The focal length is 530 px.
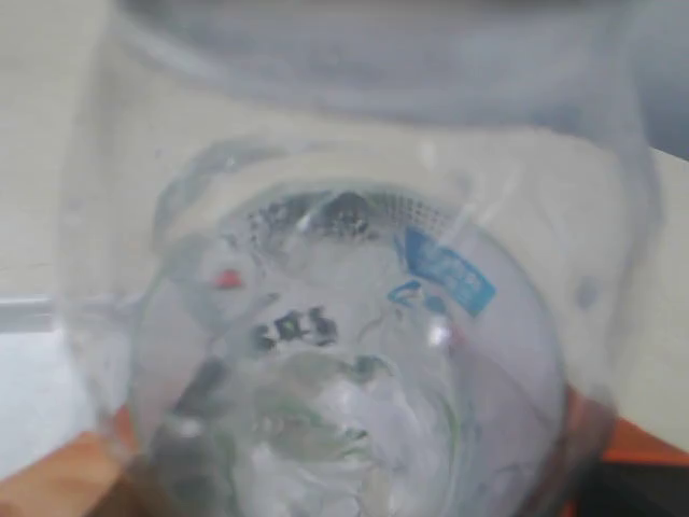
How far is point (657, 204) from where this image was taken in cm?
40.6

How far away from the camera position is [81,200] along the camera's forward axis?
34.4cm

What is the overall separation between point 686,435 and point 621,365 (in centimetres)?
5.0

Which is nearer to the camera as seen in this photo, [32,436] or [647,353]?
[32,436]

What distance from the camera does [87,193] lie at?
0.347 meters

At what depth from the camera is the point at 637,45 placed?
43.4 cm

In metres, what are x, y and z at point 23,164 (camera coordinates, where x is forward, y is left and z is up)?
(0.358, 0.214, 0.049)

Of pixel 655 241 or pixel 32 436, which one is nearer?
pixel 32 436

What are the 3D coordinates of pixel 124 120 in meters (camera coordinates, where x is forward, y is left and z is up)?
(0.375, 0.153, 0.082)

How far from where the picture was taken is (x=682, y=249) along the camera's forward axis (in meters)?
0.399

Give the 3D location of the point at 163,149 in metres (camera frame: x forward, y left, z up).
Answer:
(0.360, 0.122, 0.059)

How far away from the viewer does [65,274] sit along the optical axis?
0.314 metres

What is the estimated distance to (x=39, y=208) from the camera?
0.340 m

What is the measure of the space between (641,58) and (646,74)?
0.71 inches

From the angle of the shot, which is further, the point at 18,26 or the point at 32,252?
the point at 18,26

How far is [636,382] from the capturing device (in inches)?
13.00

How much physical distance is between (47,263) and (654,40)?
0.469 m

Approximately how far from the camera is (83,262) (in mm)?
319

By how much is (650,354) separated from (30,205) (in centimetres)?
40.7

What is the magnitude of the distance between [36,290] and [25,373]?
0.050m
